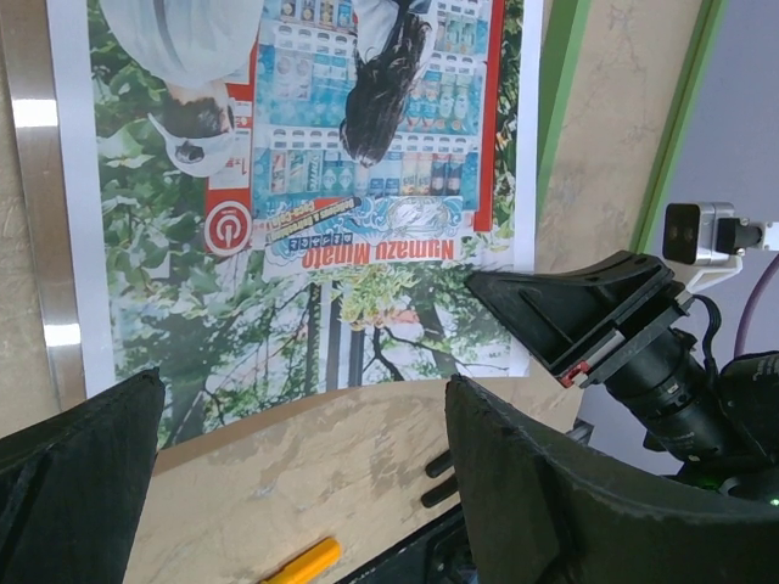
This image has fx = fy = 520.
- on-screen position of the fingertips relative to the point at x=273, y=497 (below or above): above
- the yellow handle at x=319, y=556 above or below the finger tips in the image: below
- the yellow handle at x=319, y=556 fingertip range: 31.4 cm
